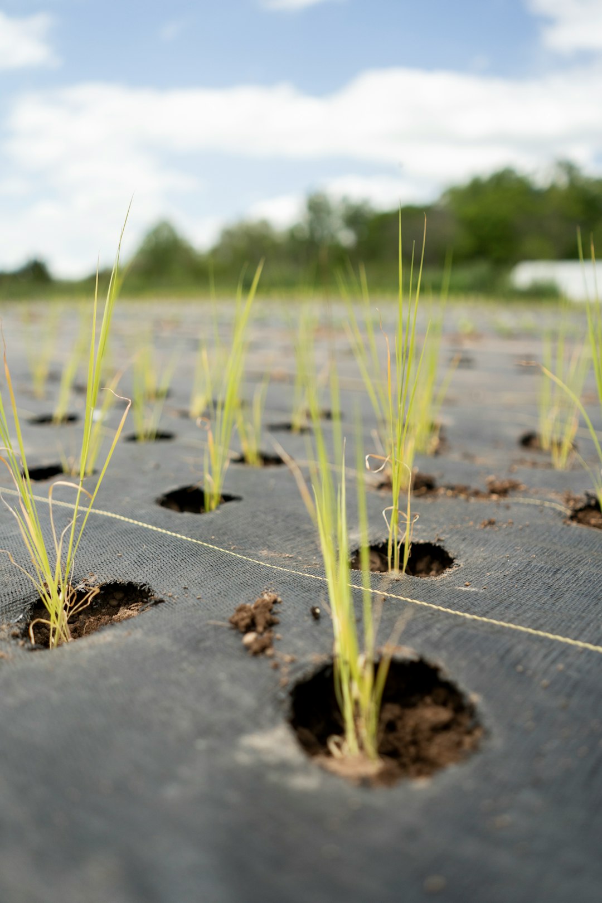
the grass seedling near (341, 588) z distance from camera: 43 centimetres
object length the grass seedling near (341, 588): 21 centimetres
